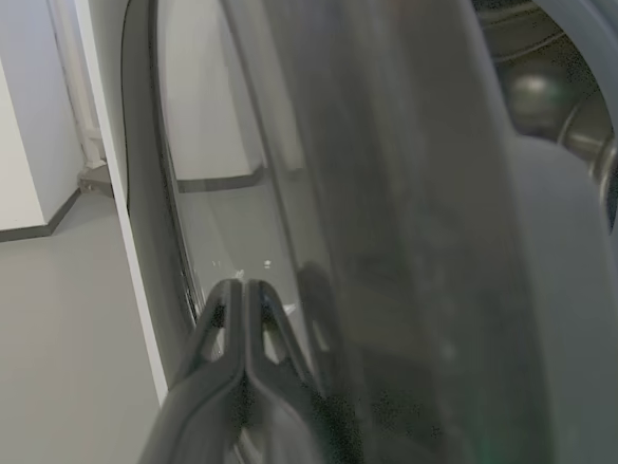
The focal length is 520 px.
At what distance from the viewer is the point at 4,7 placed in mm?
1287

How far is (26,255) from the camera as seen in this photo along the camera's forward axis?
140.3 cm

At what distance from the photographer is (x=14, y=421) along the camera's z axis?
2.582 feet

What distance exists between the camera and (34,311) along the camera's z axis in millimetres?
1113

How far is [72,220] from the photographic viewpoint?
1.645 meters

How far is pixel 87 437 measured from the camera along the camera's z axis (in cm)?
75.7

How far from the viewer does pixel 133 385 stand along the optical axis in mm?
868

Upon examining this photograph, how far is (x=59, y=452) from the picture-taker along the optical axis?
728mm

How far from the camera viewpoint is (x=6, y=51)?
4.268 feet
